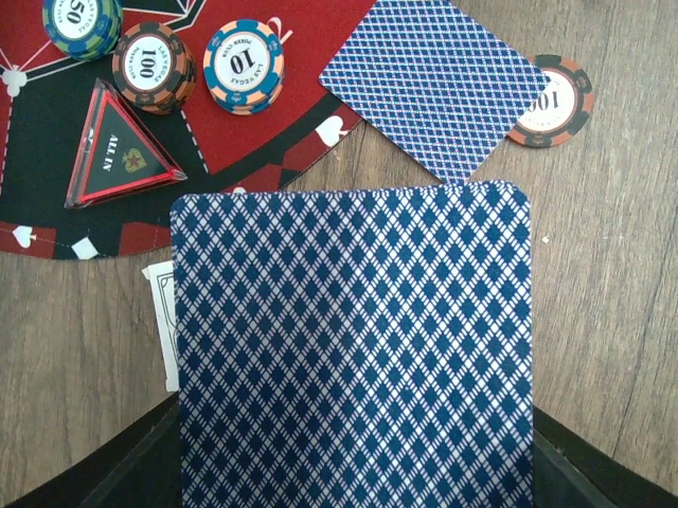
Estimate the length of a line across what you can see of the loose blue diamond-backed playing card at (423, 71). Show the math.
Real size ≈ 8.5 cm
Opposite edges: (361, 21), (504, 136)
Size in the image = √((504 - 361)² + (136 - 21)²) = 184 px
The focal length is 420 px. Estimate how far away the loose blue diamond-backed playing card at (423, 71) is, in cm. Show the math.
Depth = focal length × real size / size in the image = 420 × 8.5 / 184 = 19.4 cm
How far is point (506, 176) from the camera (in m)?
0.186
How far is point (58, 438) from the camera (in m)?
0.242
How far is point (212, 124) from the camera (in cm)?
21.1
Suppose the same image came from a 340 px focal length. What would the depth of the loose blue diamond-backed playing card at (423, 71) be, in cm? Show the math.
Depth = focal length × real size / size in the image = 340 × 8.5 / 184 = 15.7 cm
